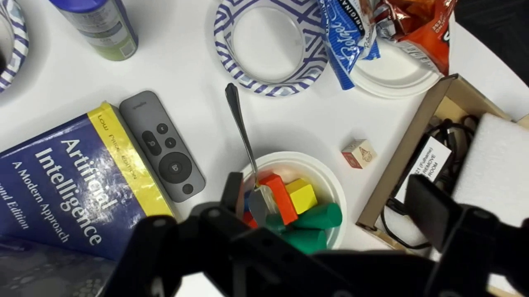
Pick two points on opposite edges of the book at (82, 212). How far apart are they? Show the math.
Real span ≈ 14.1 cm
Edge pixels: (43, 133), (104, 257)
Span in the image = sqrt((104 - 43)^2 + (257 - 133)^2) = 138 px
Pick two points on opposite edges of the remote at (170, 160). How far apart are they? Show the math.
Real span ≈ 13.8 cm
Edge pixels: (134, 96), (191, 196)
Span in the image = sqrt((191 - 134)^2 + (196 - 96)^2) = 115 px
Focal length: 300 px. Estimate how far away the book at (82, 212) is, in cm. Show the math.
Distance from the camera = focal length * real span / span in the image = 300 * 14.1 / 138 = 30.7 cm
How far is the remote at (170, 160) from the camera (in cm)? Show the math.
Distance from the camera = focal length * real span / span in the image = 300 * 13.8 / 115 = 36.0 cm
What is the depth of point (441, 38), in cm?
39.4
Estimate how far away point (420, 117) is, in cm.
44.7
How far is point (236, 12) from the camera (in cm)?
38.6
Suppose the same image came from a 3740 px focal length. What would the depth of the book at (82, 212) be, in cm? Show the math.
Distance from the camera = focal length * real span / span in the image = 3740 * 14.1 / 138 = 382.1 cm
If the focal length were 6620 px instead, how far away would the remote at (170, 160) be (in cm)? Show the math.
Distance from the camera = focal length * real span / span in the image = 6620 * 13.8 / 115 = 794.4 cm
